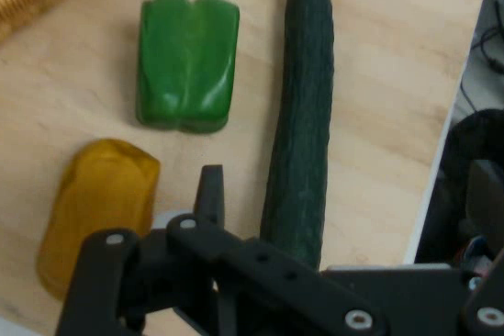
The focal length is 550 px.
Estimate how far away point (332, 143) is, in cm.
38.0
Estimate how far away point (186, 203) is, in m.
0.348
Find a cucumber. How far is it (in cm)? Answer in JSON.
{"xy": [293, 220], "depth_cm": 31.6}
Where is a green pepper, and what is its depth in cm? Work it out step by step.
Pixel: (186, 38)
Endpoints: (179, 128), (191, 2)
Size in the image = √((191 - 179)² + (128 - 2)²) = 127 px
True size ≈ 7.6 cm
Depth = focal length · true size / size in the image = 550 · 7.6 / 127 = 32.9 cm
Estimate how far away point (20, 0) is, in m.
0.320
